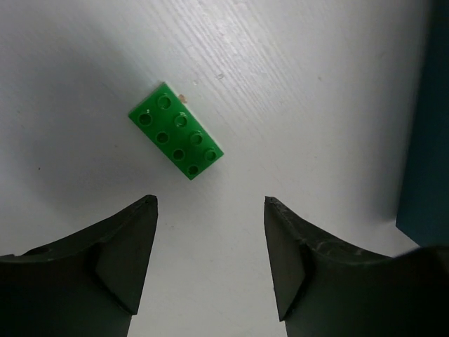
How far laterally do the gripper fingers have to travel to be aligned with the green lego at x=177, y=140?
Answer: left: 0.9 in
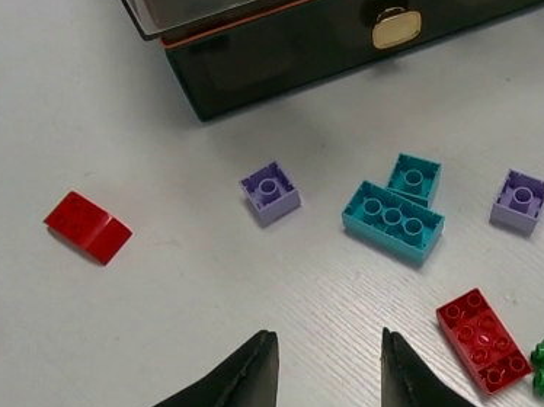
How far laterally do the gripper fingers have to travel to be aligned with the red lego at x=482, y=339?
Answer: right: 3.4 in
